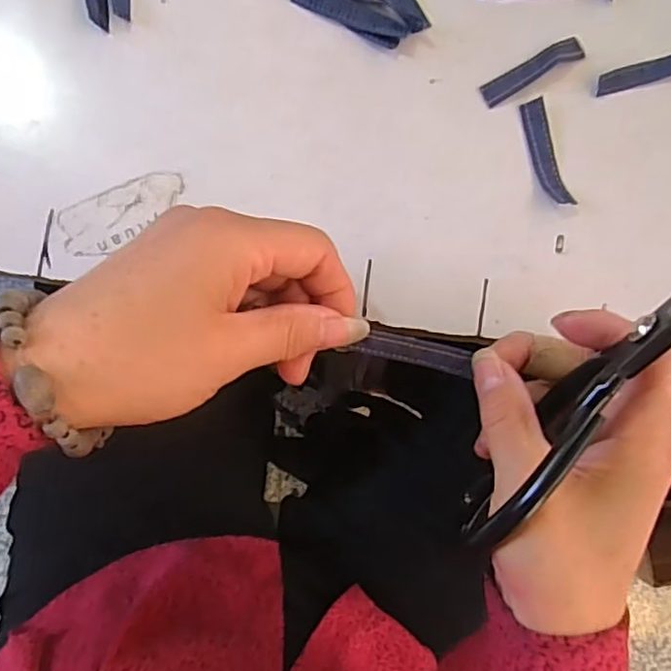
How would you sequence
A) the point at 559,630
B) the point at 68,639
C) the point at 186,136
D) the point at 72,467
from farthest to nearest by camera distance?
1. the point at 72,467
2. the point at 68,639
3. the point at 186,136
4. the point at 559,630

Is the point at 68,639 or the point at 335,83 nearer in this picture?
the point at 335,83

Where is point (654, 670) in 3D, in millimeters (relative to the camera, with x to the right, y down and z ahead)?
(574, 603, 1072)

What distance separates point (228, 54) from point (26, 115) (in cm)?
9.4

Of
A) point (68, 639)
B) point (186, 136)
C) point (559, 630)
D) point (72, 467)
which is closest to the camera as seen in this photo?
point (559, 630)

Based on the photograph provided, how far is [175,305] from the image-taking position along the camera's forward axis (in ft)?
0.668

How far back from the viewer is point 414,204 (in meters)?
0.295

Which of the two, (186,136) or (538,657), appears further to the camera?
(186,136)

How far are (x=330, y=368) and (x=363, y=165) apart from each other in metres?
0.768

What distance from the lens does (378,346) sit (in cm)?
25.5

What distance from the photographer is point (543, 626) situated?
0.219 metres

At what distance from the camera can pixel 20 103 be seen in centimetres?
28.4

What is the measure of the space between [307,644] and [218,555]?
0.312ft

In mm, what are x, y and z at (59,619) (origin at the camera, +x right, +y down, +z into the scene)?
(-185, 190, 413)

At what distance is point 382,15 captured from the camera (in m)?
0.295

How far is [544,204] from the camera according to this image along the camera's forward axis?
0.983ft

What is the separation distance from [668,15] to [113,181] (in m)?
0.280

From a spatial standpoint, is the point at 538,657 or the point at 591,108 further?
the point at 591,108

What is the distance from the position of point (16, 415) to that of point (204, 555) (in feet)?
0.972

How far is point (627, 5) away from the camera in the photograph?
305 mm

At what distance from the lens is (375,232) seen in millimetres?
294

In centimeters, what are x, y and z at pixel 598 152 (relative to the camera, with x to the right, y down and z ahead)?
(12.8, -8.9, 30.1)

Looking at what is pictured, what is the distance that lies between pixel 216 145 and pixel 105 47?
0.066 meters
